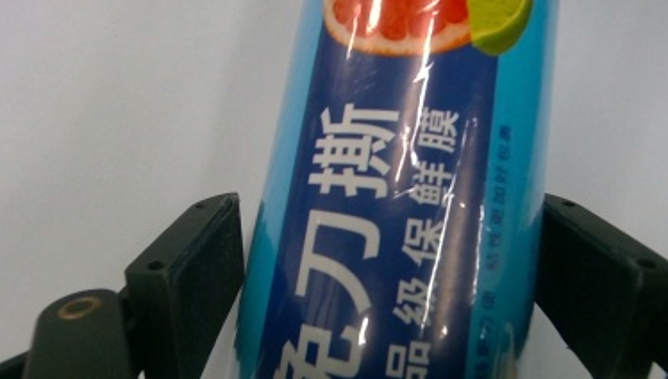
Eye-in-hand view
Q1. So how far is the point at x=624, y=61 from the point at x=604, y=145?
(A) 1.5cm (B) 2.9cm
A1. B

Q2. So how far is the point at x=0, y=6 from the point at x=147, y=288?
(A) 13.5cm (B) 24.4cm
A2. A

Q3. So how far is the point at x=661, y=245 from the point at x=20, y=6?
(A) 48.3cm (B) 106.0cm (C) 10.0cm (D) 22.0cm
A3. D

